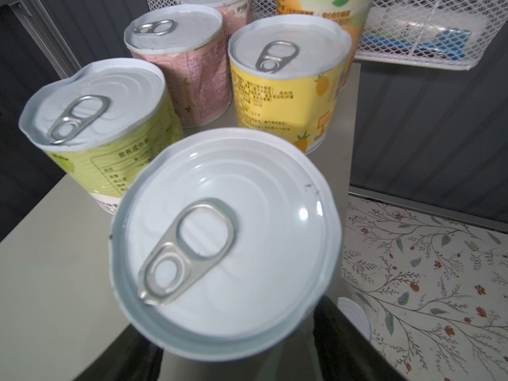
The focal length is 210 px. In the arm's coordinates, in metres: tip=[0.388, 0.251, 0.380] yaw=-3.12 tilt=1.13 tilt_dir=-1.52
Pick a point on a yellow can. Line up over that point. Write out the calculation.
Yellow can: at (289, 52)
Spot straight below the gripper: (253, 350)
Offset right in the image ≈ 0.034 m
Offset up in the image ≈ 0.120 m
Image right, in the arm's axes = (cos(yaw), sin(yaw)) = (cos(-3.12), sin(-3.12)) = (-1.000, -0.022)
Image up, in the arm's axes = (-sin(yaw), cos(yaw)) = (0.022, -1.000)
Move = offset right · image right + offset up · image up = 0.034 · (-1.000, -0.022) + 0.120 · (0.022, -1.000) = (-0.031, -0.121) m
New position = tip + move = (0.388, 0.251) + (-0.031, -0.121) = (0.357, 0.130) m
Length of the move = √((-0.031)² + (-0.121)²) = 0.125 m
Lined up before moving (within 0.02 m)? 0.125 ≥ 0.02, so no
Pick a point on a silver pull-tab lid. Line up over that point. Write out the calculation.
Silver pull-tab lid: at (67, 119)
Spot straight below the gripper: (253, 350)
Offset right in the image ≈ -0.085 m
Offset up in the image ≈ 0.075 m
Image right, in the arm's axes = (cos(yaw), sin(yaw)) = (cos(-3.12), sin(-3.12)) = (-1.000, -0.022)
Image up, in the arm's axes = (-sin(yaw), cos(yaw)) = (0.022, -1.000)
Move = offset right · image right + offset up · image up = -0.085 · (-1.000, -0.022) + 0.075 · (0.022, -1.000) = (0.087, -0.073) m
New position = tip + move = (0.388, 0.251) + (0.087, -0.073) = (0.475, 0.178) m
Length of the move = √(0.087² + (-0.073)²) = 0.114 m
Lined up before moving (within 0.02 m)? 0.114 ≥ 0.02, so no
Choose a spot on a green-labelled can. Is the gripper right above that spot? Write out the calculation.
Green-labelled can: at (101, 119)
Spot straight below the gripper: (253, 350)
Offset right in the image ≈ -0.066 m
Offset up in the image ≈ 0.073 m
Image right, in the arm's axes = (cos(yaw), sin(yaw)) = (cos(-3.12), sin(-3.12)) = (-1.000, -0.022)
Image up, in the arm's axes = (-sin(yaw), cos(yaw)) = (0.022, -1.000)
Move = offset right · image right + offset up · image up = -0.066 · (-1.000, -0.022) + 0.073 · (0.022, -1.000) = (0.068, -0.072) m
New position = tip + move = (0.388, 0.251) + (0.068, -0.072) = (0.456, 0.179) m
Length of the move = √(0.068² + (-0.072)²) = 0.099 m
Lined up (within 0.02 m)? 0.099 ≥ 0.02, so no
